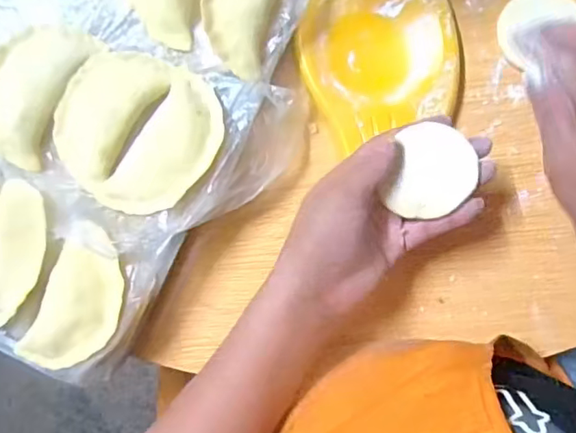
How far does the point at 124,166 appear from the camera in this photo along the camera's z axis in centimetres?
38.7

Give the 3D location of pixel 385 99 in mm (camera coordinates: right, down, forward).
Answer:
(74, -88, 410)

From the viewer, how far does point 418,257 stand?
415mm

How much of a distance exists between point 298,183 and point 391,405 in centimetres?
19.4

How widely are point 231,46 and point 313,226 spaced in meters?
0.15

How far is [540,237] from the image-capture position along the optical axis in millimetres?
410

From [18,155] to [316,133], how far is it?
8.68 inches

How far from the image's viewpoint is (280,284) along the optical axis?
1.075 ft

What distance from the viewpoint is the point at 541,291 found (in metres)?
0.41

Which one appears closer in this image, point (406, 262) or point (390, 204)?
point (390, 204)

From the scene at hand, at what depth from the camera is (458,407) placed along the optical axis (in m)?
0.26

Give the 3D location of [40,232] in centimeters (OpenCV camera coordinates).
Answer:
(-17.4, 1.2, 38.3)

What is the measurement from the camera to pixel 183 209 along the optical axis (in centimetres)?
37.8

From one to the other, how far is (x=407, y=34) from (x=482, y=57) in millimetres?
62

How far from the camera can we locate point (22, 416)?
1192mm

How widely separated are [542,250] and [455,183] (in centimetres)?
11.2

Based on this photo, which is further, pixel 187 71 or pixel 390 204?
pixel 187 71

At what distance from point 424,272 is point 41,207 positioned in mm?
288

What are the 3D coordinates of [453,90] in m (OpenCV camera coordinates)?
(0.123, -0.094, 0.405)

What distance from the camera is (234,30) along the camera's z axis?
38.3 centimetres

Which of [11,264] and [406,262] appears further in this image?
[406,262]
